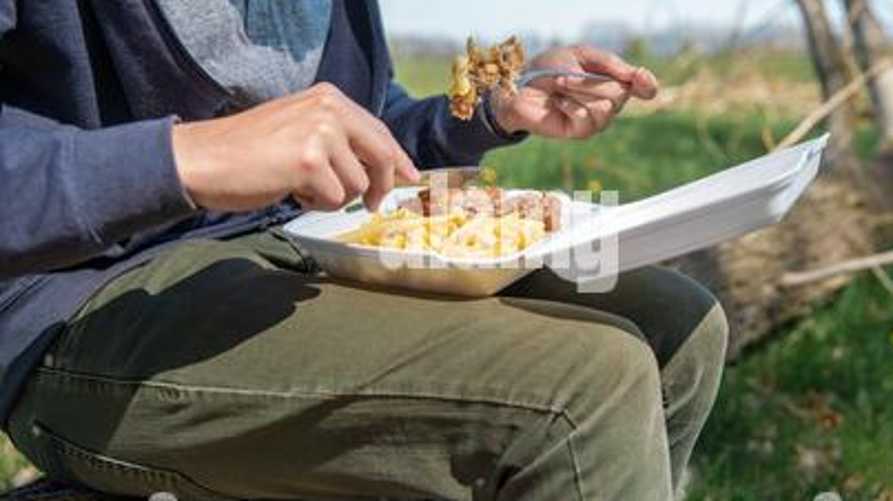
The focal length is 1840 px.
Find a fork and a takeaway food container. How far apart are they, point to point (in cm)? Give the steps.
Fork: at (557, 74), depth ≈ 157.8 cm
Takeaway food container: at (581, 233), depth ≈ 135.0 cm
Difference in the image plane ≈ 14.0 cm
Depth difference = 157.8 - 135.0 = 22.8 cm
Straight-line distance = √(difference in the image plane² + depth difference²) = √(14.0² + 22.8²) = 26.8 cm
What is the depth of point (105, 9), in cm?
141.6
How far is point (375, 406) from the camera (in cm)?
128.2
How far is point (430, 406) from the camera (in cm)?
127.3
